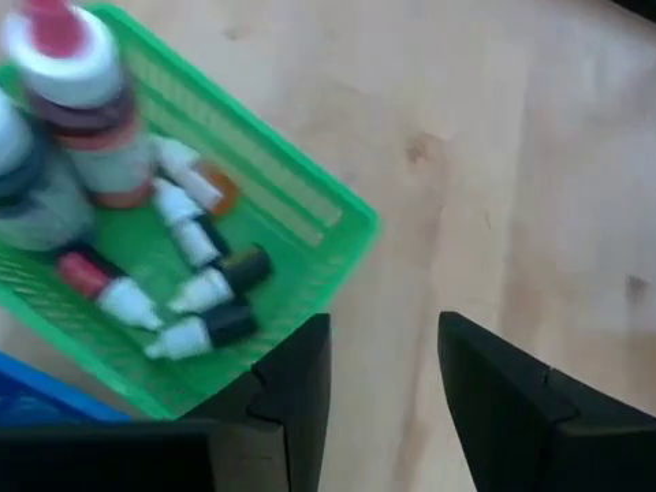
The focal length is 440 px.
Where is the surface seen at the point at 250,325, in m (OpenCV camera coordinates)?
(-0.035, 0.036, 0.200)

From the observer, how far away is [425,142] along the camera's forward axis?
0.276 m

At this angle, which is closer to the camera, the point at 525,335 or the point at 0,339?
the point at 0,339

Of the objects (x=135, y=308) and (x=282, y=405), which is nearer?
(x=282, y=405)

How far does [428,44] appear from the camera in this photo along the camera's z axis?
0.301 metres

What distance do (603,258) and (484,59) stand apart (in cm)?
16.0

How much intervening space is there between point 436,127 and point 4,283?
0.238 meters

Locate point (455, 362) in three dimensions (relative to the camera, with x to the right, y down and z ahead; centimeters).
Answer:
(2.7, 2.4, 9.1)

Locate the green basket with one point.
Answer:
(309, 205)

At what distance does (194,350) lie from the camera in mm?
192

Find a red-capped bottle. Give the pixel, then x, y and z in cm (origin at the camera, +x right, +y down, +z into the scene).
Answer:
(79, 82), at (-7.3, -4.8, 13.2)

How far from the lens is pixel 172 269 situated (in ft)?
0.700

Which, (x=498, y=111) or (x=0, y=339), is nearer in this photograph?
(x=0, y=339)

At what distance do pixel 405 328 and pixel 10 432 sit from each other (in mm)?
213

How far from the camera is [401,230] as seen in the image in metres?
0.253

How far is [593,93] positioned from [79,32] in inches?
13.57

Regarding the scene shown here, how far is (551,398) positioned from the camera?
0.063 m

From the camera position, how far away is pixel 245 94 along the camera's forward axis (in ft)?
0.831

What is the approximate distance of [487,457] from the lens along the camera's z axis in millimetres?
77
